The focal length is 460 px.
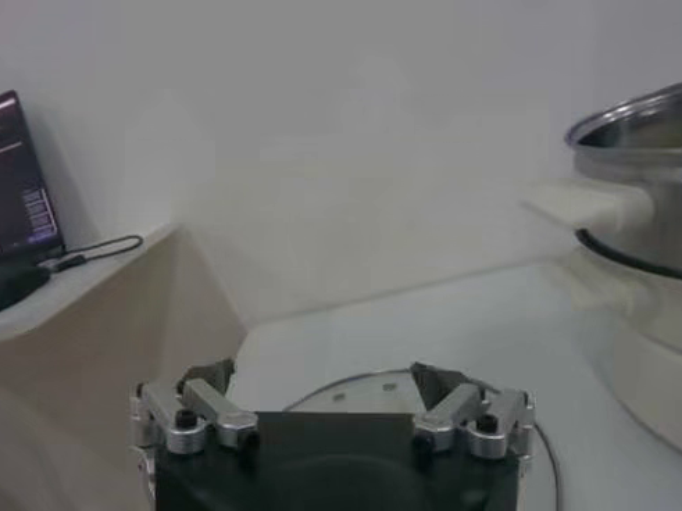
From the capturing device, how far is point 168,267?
28.72 inches

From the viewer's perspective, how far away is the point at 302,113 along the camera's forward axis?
63.9 centimetres

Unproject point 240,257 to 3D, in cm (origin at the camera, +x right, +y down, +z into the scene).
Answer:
(-15.9, 0.3, 71.4)

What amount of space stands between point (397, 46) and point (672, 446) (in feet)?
1.681

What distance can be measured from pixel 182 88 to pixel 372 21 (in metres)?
0.280

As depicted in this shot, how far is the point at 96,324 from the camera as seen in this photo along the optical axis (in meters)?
0.774

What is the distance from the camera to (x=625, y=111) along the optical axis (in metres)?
0.404

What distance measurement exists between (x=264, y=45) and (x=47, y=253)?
18.13 inches

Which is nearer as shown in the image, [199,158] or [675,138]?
[675,138]

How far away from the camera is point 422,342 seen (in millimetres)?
558

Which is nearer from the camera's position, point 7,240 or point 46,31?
point 46,31

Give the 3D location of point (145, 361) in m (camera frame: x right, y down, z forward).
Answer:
(-0.351, 0.190, 0.790)

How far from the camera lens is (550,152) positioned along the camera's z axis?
0.627m

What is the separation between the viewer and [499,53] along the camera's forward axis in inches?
23.49

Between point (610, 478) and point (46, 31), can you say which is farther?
point (46, 31)

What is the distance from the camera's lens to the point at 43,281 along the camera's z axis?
0.506 meters

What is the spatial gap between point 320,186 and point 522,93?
29.4 cm

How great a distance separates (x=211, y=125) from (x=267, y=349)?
1.096ft

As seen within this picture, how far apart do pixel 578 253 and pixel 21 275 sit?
1.799 feet

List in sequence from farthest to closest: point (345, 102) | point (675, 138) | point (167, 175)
point (167, 175)
point (345, 102)
point (675, 138)

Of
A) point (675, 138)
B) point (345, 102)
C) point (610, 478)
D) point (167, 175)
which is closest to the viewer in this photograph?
point (610, 478)

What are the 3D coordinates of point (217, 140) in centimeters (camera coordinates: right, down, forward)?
(-18.3, -16.8, 66.0)

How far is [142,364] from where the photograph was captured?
79.2 cm
